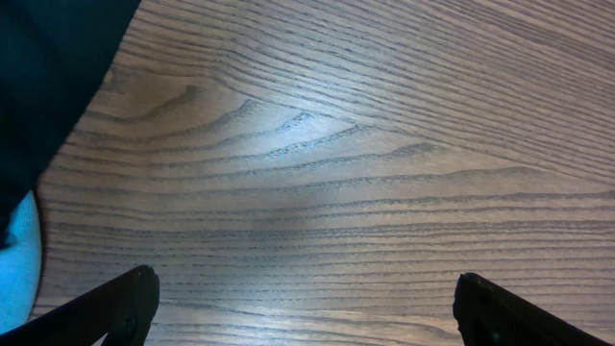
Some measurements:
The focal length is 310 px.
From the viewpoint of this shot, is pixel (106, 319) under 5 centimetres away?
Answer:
no
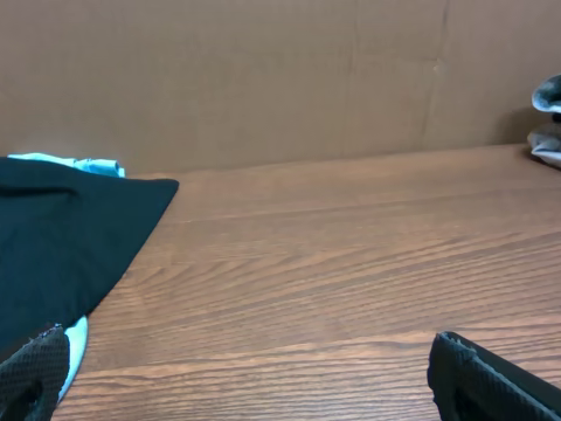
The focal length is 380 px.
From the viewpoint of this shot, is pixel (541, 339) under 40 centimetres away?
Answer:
yes
